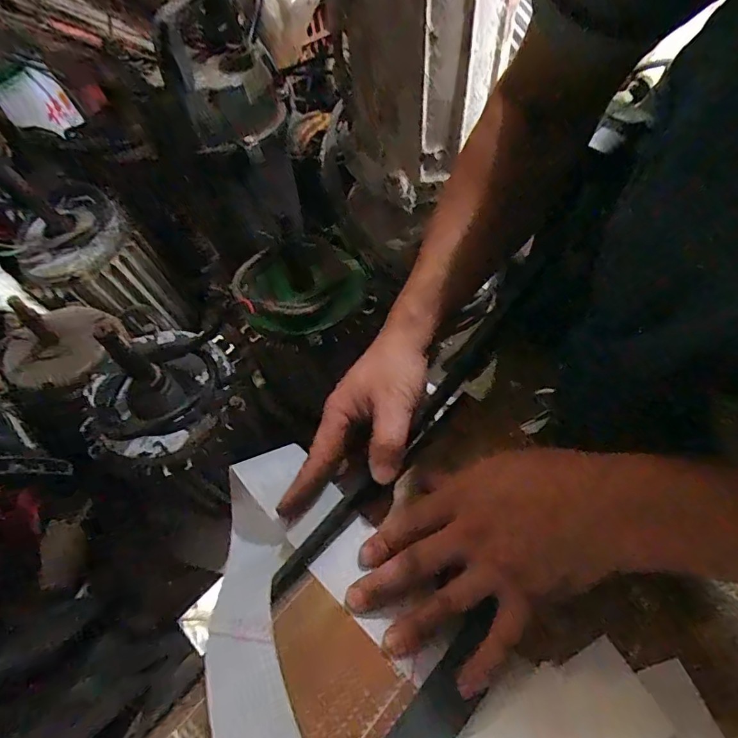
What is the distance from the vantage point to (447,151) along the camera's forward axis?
48.6 cm

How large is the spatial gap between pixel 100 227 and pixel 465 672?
0.570 meters

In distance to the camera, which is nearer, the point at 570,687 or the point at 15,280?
the point at 570,687

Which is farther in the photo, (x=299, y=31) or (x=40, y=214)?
(x=299, y=31)

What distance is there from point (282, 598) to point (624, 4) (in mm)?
399

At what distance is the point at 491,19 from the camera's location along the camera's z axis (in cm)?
40.1

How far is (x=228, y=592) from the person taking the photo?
31.9 centimetres

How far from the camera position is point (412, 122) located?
1.602 ft

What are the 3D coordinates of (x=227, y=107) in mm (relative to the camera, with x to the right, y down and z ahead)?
(-136, -251, 448)

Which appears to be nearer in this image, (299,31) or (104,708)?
(104,708)

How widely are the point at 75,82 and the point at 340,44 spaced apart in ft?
2.007

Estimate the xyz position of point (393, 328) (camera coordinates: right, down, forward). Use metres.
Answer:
(0.019, -0.032, 0.369)

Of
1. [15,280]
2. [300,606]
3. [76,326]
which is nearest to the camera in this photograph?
[300,606]

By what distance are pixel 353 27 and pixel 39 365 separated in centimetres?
45.2

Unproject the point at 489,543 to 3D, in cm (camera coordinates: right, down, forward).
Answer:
(6.8, 9.8, 26.3)

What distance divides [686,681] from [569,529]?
0.351 ft

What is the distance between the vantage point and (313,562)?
31.7cm

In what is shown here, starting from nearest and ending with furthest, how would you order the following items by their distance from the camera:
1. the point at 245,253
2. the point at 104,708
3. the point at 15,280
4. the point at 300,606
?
the point at 300,606 → the point at 104,708 → the point at 15,280 → the point at 245,253

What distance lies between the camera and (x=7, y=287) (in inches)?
20.63

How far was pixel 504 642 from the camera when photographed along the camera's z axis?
26.2 centimetres

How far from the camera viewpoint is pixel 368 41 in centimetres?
44.3

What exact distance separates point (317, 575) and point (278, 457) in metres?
0.095

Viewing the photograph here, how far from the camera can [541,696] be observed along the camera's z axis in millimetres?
258
